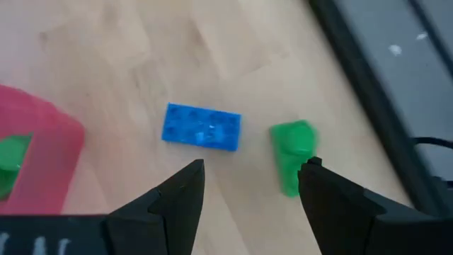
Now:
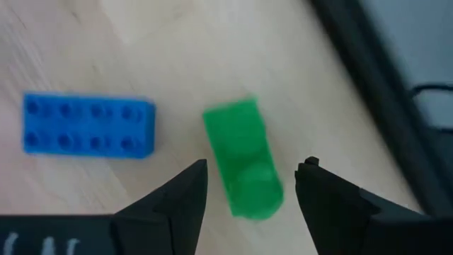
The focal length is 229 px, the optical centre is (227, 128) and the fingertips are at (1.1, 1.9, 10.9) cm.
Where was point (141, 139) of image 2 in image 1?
[235, 138]
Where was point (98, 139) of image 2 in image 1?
[210, 135]
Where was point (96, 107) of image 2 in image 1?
[213, 114]
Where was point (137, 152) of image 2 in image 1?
[234, 146]
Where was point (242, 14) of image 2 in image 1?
[298, 69]
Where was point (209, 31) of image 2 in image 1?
[277, 78]
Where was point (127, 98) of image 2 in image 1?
[229, 112]
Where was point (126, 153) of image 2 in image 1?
[227, 145]
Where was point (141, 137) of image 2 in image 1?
[236, 136]
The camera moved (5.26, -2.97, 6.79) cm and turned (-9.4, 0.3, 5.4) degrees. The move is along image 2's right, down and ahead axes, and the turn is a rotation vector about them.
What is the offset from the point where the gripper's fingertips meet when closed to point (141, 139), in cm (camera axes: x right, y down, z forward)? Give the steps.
Match in image 1: (235, 138)
Lens distortion: small
Corrected for the turn = (235, 138) rotated by (9.4, -0.3, -5.4) degrees = (233, 100)
Disparity in x = 233 - 141 = 92 px
Pixels from centre = 233 - 227 = 6 px
Depth = (focal length · move right - pixels from centre · move ahead) / disparity = (229 · 5.26 - 6 · 6.79) / 92 = (1204.54 - 40.74) / 92 = 1163.8 / 92 = 12.7 cm
Right of the camera = (x - centre x) · depth / focal length = (141 - 227) · 12.7 / 229 = -4.8 cm
Down from the camera = (y - centre y) · depth / focal length = (139 - 128) · 12.7 / 229 = 0.6 cm
From the fingertips = (right, down, depth) - fingertips = (-4.8, 0.6, 12.7) - (1.1, 1.9, 10.9) = (-5.9, -1.3, 1.8) cm
Between the fingers? no
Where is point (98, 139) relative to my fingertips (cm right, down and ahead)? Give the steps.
Match in image 1: (210, 135)
Lens distortion: small
Corrected for the turn = (210, 135) rotated by (9.4, -0.3, -5.4) degrees = (208, 99)
Disparity in x = 208 - 98 = 110 px
Pixels from centre = 208 - 227 = -19 px
Depth = (focal length · move right - pixels from centre · move ahead) / disparity = (229 · 5.26 - (-19) · 6.79) / 110 = (1204.54 - (-129.01)) / 110 = 1333.55 / 110 = 12.1 cm
Right of the camera = (x - centre x) · depth / focal length = (98 - 227) · 12.1 / 229 = -6.8 cm
Down from the camera = (y - centre y) · depth / focal length = (139 - 128) · 12.1 / 229 = 0.6 cm
From the fingertips = (right, down, depth) - fingertips = (-6.8, 0.6, 12.1) - (1.1, 1.9, 10.9) = (-7.9, -1.3, 1.2) cm
Between the fingers? no
